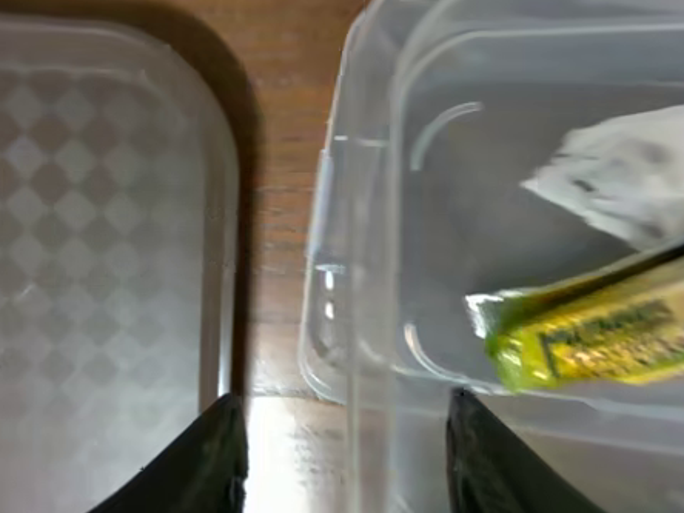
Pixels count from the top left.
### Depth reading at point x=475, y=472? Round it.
From where the picture was taken, point x=475, y=472 is about 8 cm away.

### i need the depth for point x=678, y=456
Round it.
The scene depth at point x=678, y=456 is 20 cm.

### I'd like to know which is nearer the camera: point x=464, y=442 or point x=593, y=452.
In this photo, of point x=464, y=442 and point x=593, y=452, the one closer to the camera is point x=464, y=442.

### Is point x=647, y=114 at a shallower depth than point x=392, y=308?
Yes.

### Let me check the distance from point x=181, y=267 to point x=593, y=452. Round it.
Taking depth into account, point x=181, y=267 and point x=593, y=452 are 18 cm apart.

